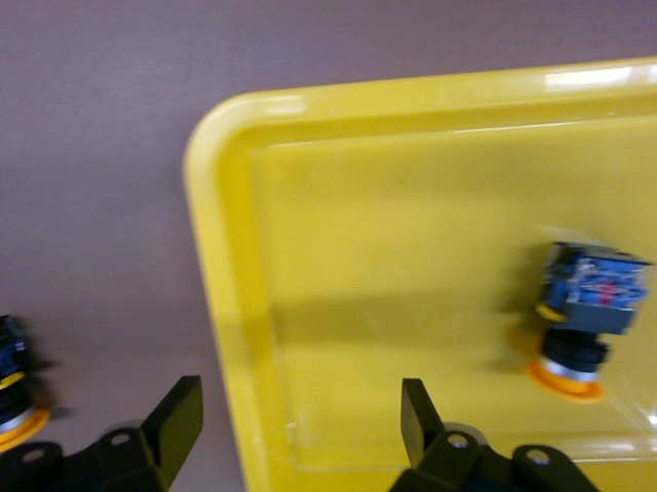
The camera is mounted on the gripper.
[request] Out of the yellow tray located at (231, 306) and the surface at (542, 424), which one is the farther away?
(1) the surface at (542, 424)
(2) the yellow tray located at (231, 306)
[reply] (1) the surface at (542, 424)
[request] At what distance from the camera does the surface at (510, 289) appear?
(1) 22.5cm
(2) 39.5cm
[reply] (1) 22.5cm
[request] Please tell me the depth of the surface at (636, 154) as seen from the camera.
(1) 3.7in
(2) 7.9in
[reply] (2) 7.9in
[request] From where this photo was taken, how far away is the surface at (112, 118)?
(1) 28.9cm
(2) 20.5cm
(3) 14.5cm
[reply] (2) 20.5cm
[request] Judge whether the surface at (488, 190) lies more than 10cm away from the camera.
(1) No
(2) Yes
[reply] (2) Yes
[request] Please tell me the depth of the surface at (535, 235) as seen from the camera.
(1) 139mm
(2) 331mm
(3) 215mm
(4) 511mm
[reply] (3) 215mm
